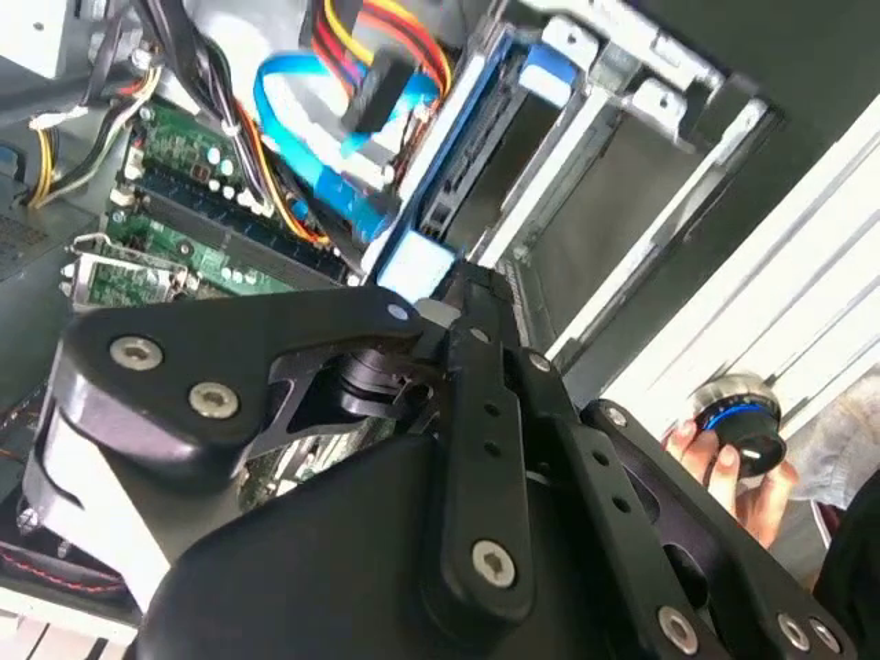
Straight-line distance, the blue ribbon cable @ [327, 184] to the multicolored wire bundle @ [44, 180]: 25.2cm.
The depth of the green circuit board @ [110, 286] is 37.1cm.
